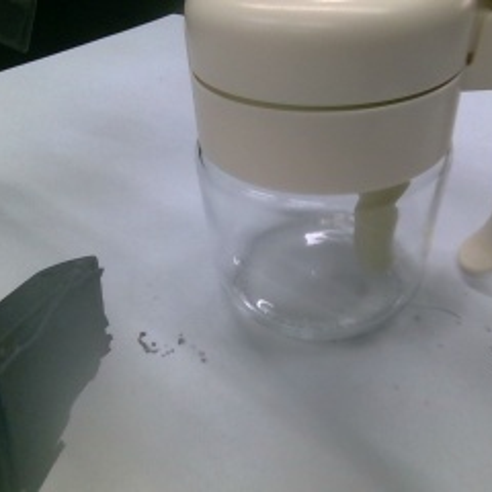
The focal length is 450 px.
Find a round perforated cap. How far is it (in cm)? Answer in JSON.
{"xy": [308, 54], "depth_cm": 9.7}
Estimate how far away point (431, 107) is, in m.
0.111
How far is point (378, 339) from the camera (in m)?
0.167
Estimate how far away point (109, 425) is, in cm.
14.9
